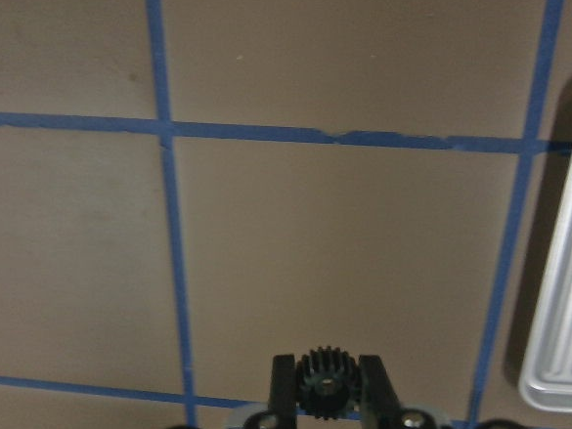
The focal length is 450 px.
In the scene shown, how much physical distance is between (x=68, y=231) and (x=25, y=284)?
2.72 inches

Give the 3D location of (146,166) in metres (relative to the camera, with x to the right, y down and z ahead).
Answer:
(-0.099, -0.034, 0.324)

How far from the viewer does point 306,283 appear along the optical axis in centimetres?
34.5

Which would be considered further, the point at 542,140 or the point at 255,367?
the point at 255,367

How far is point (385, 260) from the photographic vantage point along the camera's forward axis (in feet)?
1.083

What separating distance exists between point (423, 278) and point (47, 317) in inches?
12.20

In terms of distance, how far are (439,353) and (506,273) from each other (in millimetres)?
83

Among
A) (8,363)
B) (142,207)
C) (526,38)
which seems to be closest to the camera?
(526,38)

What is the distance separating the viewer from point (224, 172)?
0.320m

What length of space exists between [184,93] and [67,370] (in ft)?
0.899

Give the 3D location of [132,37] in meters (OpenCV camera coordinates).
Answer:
(-0.098, -0.113, 0.293)

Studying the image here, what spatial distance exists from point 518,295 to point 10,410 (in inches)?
18.27

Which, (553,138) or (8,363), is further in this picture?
(8,363)

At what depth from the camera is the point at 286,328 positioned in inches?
14.25

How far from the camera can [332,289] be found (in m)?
0.344

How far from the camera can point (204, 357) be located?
382 millimetres

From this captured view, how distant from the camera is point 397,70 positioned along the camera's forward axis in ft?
0.924

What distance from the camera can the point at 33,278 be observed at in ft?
1.220

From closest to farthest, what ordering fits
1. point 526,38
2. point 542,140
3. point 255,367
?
1. point 526,38
2. point 542,140
3. point 255,367

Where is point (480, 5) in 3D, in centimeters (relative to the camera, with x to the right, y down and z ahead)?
(11.3, -12.2, 26.4)

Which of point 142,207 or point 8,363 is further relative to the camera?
point 8,363

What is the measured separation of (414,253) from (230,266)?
137 millimetres

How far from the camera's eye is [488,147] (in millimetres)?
292
